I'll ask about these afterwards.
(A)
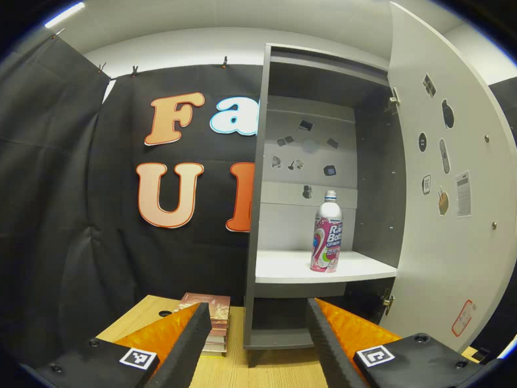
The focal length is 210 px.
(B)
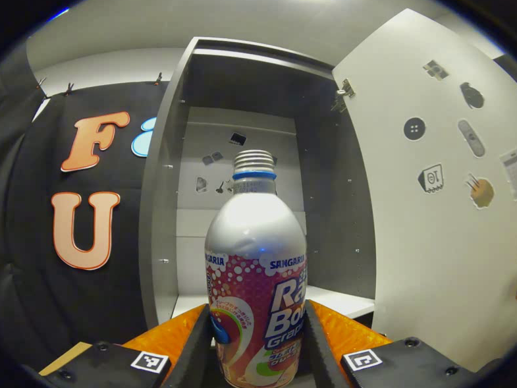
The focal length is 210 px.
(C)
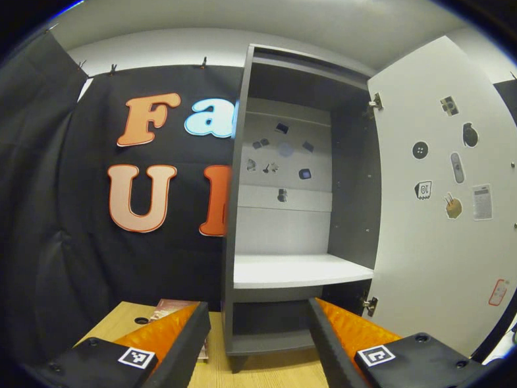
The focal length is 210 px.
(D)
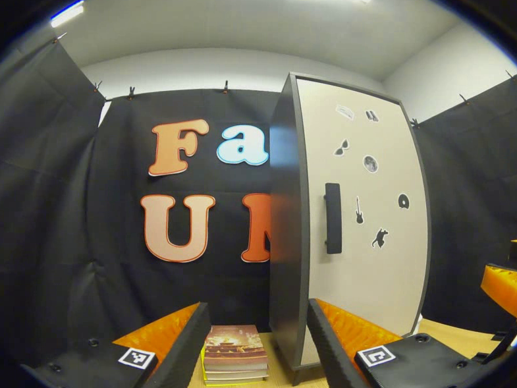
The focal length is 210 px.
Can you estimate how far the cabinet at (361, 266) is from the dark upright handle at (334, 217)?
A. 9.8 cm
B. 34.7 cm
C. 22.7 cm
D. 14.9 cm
D
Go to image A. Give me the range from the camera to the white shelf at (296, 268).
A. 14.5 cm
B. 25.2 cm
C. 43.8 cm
C
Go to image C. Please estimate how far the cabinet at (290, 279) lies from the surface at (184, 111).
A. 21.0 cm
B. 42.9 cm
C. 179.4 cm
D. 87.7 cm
D
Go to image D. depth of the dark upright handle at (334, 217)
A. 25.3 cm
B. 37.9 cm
B
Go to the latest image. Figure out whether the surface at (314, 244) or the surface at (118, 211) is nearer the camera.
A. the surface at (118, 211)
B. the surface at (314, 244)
B
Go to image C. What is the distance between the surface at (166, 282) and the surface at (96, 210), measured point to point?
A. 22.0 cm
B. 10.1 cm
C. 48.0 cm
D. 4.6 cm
C
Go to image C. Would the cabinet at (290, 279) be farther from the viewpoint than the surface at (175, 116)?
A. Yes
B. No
B
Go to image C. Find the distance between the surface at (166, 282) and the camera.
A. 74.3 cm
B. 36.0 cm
A
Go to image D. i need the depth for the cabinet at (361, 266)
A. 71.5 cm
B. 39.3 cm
B
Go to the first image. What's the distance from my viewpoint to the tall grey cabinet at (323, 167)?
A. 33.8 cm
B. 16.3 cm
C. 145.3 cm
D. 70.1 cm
D
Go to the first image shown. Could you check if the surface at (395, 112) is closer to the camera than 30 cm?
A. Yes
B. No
B
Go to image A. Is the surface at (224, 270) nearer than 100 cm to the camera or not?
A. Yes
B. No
A
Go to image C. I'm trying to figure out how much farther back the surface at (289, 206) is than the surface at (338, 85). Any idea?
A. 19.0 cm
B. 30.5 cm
A
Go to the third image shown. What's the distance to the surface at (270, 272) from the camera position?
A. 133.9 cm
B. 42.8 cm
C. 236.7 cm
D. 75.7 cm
B
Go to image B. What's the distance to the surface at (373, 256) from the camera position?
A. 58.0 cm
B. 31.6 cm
B
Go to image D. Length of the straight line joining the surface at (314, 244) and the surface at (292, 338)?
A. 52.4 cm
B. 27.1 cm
B
